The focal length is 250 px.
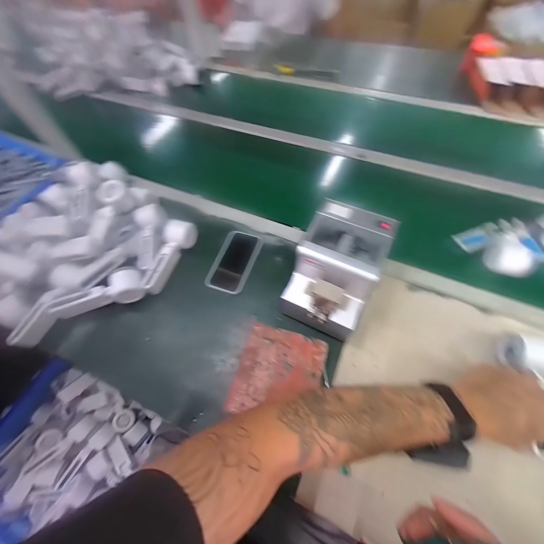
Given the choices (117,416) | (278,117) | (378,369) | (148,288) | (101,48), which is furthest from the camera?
(278,117)

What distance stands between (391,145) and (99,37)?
4.437 ft

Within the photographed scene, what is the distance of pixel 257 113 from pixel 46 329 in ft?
3.733

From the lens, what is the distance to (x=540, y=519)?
32.1cm

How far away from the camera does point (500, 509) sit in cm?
32.5

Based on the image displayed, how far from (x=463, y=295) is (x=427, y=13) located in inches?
100.17

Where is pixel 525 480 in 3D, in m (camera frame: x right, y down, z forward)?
(0.341, 0.281, 0.338)

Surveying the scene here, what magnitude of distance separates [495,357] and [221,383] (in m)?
0.459

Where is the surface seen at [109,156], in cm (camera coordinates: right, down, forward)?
(-57.7, -41.2, 89.3)

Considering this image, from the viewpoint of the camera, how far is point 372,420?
0.260m

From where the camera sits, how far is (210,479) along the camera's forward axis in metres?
0.196

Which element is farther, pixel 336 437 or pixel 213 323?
pixel 213 323

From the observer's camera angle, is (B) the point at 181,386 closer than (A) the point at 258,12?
Yes

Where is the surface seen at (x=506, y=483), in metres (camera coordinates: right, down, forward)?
(0.315, 0.285, 0.338)

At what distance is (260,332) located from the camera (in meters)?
0.423

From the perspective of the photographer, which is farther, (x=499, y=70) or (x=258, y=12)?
(x=258, y=12)

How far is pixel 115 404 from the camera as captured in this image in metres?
0.701

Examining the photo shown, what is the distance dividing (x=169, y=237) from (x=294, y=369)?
0.357 metres

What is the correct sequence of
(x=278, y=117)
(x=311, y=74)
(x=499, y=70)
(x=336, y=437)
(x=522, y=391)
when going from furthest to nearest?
(x=278, y=117)
(x=311, y=74)
(x=499, y=70)
(x=522, y=391)
(x=336, y=437)

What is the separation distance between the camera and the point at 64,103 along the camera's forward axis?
28.83 inches

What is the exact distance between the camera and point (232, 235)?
552mm

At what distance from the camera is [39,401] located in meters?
0.701

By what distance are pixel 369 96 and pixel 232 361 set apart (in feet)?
4.522
